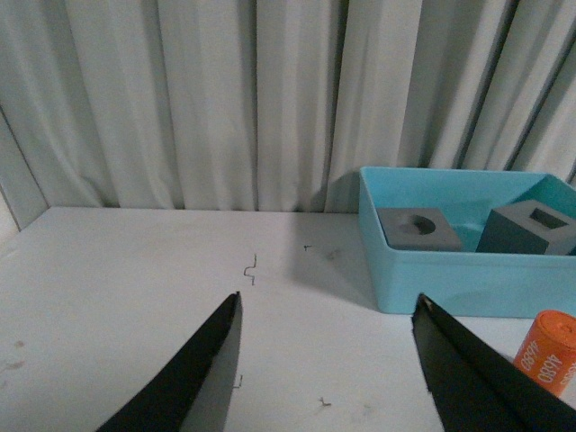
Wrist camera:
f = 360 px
(1) Which is closer to your fingertips, the blue box @ x=510, y=285 or the orange plastic cylinder @ x=546, y=353? Tell me briefly.
Solution: The orange plastic cylinder.
